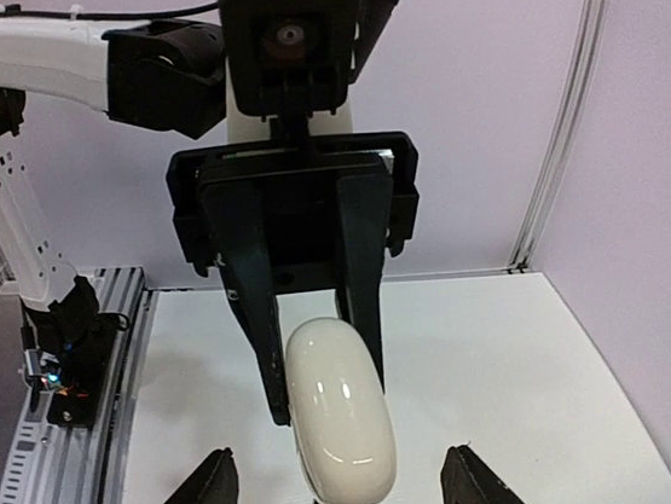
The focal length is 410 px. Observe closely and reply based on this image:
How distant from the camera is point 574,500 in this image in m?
0.377

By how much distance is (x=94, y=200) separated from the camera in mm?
594

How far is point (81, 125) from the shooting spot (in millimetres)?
517

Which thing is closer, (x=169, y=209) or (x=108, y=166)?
(x=108, y=166)

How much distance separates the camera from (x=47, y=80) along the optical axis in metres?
0.221

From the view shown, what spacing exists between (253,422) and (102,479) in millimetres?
199

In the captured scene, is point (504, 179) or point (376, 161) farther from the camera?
point (504, 179)

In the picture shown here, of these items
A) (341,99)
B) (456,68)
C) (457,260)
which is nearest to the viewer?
(341,99)

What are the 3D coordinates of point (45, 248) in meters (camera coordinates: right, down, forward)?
(-0.311, -0.005, 0.367)

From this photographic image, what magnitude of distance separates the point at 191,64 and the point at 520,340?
1.934ft

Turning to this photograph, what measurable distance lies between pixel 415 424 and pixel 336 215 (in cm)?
40.8

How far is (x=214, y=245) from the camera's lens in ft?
0.443

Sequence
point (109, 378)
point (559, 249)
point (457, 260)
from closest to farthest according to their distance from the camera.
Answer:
point (109, 378), point (559, 249), point (457, 260)

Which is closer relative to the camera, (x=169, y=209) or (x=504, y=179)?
(x=169, y=209)

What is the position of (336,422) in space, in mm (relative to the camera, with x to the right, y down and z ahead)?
(0, 39, 88)

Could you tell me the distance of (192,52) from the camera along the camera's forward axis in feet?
0.653

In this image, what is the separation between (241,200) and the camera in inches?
5.39

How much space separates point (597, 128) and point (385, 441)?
66.4 centimetres

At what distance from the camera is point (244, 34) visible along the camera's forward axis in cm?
9.8

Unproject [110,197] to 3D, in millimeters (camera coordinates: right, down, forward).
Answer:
(-363, -89, 597)

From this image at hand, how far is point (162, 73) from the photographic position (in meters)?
0.198

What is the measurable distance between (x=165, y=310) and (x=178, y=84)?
1.561ft

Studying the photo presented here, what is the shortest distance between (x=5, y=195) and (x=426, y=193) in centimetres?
60.2
